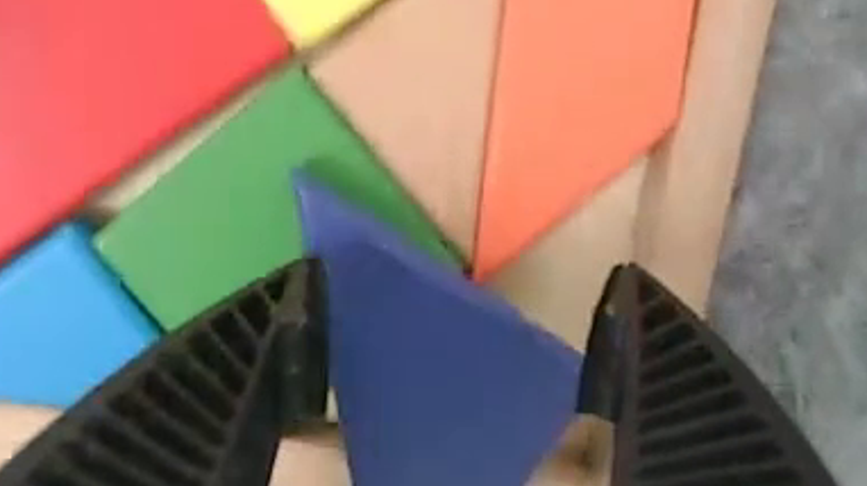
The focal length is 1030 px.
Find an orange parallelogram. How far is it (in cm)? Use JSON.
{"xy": [602, 19], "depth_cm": 13.9}
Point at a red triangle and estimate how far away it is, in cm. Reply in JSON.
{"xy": [35, 19], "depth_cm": 13.5}
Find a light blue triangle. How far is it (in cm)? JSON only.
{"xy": [21, 334], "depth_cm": 13.9}
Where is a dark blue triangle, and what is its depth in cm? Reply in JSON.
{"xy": [430, 437], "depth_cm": 12.9}
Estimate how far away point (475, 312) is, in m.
0.127
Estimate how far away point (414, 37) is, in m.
0.139
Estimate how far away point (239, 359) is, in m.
0.109
